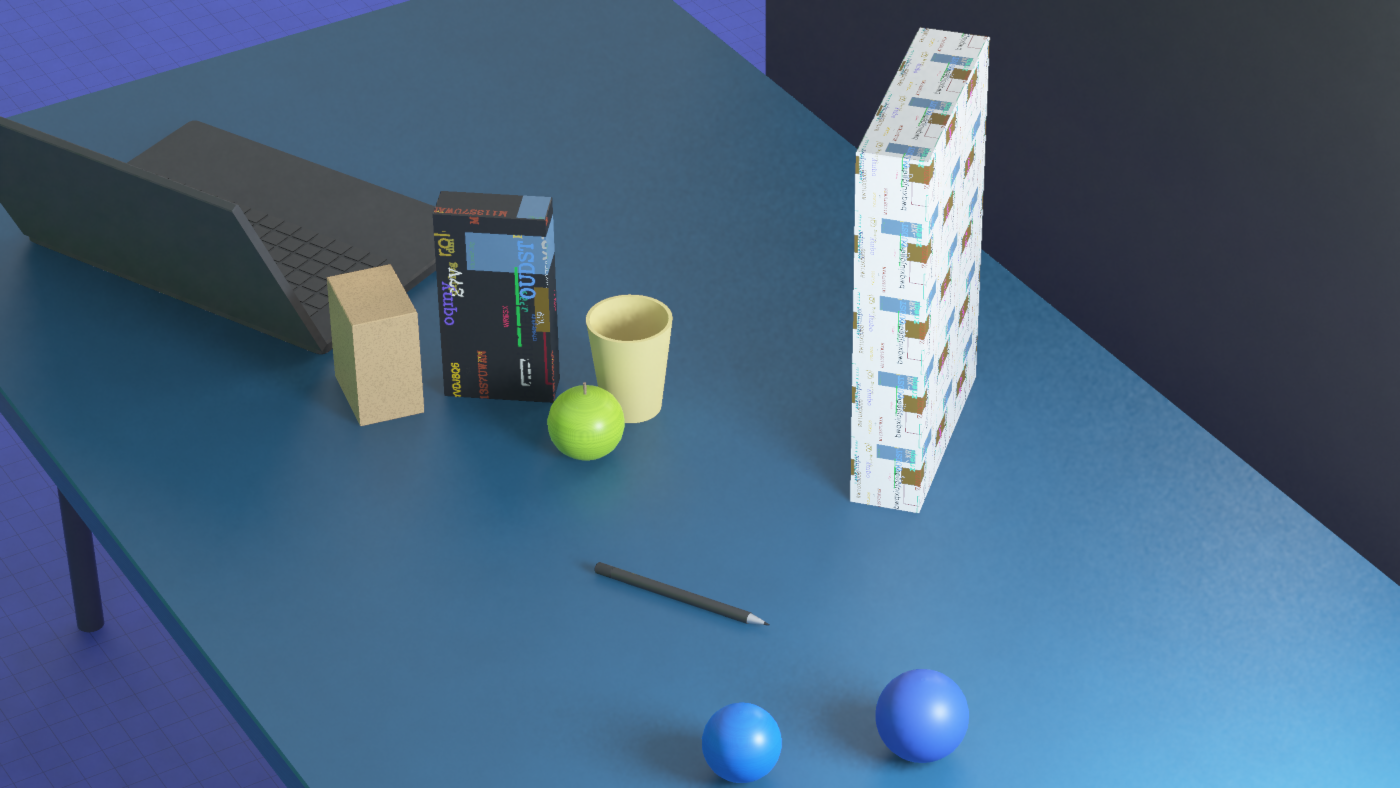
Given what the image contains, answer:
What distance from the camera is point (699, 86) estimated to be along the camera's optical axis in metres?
3.330

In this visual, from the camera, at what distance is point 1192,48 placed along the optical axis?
3074mm

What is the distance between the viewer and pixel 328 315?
9.845 ft

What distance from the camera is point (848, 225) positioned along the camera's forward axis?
312.9 centimetres

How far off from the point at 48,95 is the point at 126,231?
1.619 m

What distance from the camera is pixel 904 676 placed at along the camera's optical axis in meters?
2.524

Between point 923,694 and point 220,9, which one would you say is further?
point 220,9

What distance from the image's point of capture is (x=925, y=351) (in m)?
2.702

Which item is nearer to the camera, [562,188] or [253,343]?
[253,343]

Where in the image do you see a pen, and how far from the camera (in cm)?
[678, 594], 269.2 cm

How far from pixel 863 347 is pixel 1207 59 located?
1.748 ft

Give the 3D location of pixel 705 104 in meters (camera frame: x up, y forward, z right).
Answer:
(0.269, 3.303, 0.005)

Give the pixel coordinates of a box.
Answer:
[375,344]

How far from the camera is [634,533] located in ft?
9.081

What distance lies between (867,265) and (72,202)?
726 millimetres

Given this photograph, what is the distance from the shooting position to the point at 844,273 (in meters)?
3.066

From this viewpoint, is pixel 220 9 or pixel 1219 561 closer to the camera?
pixel 1219 561

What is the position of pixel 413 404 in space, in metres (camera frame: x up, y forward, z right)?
(-0.009, 2.895, -0.234)

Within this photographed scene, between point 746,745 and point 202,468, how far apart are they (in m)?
0.588
